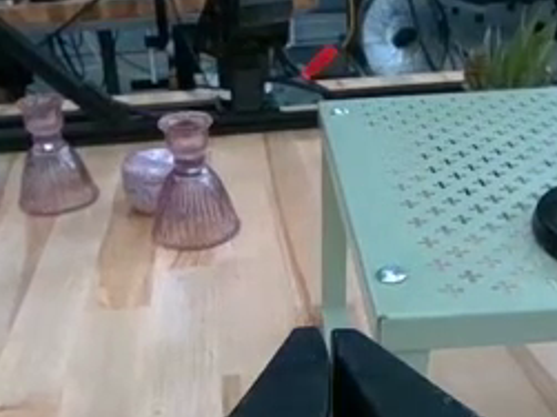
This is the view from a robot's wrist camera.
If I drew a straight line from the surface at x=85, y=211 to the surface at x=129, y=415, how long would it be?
Approximately 27.3 cm.

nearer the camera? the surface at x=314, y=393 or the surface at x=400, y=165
The surface at x=314, y=393.

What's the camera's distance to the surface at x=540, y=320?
Approximately 20.1 cm.

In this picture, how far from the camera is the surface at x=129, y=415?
Approximately 36.8 cm.

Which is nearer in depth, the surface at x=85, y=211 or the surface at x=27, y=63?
The surface at x=85, y=211.

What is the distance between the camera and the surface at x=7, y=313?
Approximately 46.3 cm.

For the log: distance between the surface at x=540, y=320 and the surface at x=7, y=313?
Approximately 36.3 cm.

